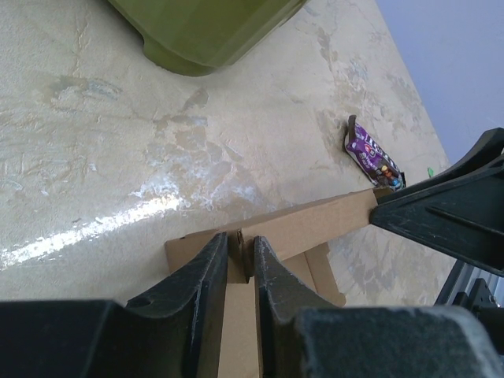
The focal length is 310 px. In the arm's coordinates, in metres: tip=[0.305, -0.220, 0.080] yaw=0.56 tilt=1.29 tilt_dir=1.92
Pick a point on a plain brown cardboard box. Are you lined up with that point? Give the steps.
Plain brown cardboard box: pixel (298, 231)
Spot straight below the gripper: (240, 242)
Offset right in the picture ≈ 0.036 m
Offset up in the picture ≈ 0.010 m
Picture right, in the arm's axes = (cos(yaw), sin(yaw)) = (cos(0.56), sin(0.56)) = (0.847, 0.531)
Picture up, in the arm's axes = (-sin(yaw), cos(yaw)) = (-0.531, 0.847)
Move = offset right · picture right + offset up · picture up = 0.036 · (0.847, 0.531) + 0.010 · (-0.531, 0.847) = (0.025, 0.028) m
Goal = tip + move = (0.305, -0.220) + (0.025, 0.028) = (0.330, -0.192) m
Distance to move = √(0.025² + 0.028²) = 0.038 m
Lined up (within 0.02 m)? 0.038 ≥ 0.02, so no
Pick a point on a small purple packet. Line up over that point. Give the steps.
Small purple packet: pixel (373, 161)
Spot straight below the gripper: (240, 242)
Offset right in the picture ≈ 0.234 m
Offset up in the picture ≈ 0.141 m
Picture right, in the arm's axes = (cos(yaw), sin(yaw)) = (cos(0.56), sin(0.56)) = (0.847, 0.531)
Picture up, in the arm's axes = (-sin(yaw), cos(yaw)) = (-0.531, 0.847)
Move = offset right · picture right + offset up · picture up = 0.234 · (0.847, 0.531) + 0.141 · (-0.531, 0.847) = (0.123, 0.244) m
Goal = tip + move = (0.305, -0.220) + (0.123, 0.244) = (0.428, 0.024) m
Distance to move = √(0.123² + 0.244²) = 0.273 m
Lined up before moving (within 0.02 m)? 0.273 ≥ 0.02, so no
